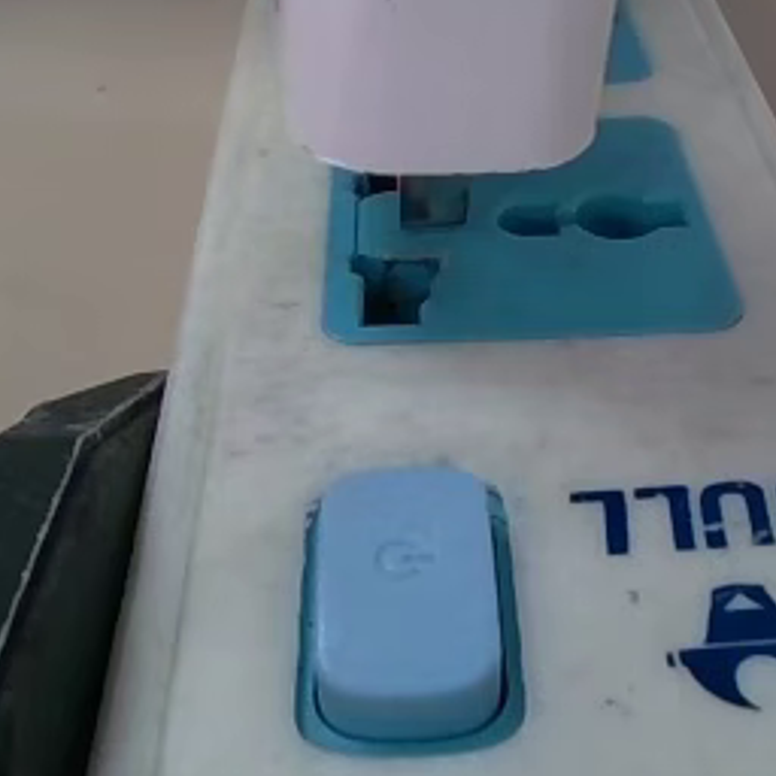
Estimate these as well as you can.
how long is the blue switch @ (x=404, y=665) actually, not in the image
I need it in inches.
In real life, the blue switch @ (x=404, y=665) is about 0.7 in long.
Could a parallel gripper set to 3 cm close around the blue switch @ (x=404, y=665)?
Yes
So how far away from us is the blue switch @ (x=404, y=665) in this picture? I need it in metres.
The range from the camera to the blue switch @ (x=404, y=665) is 0.067 m.
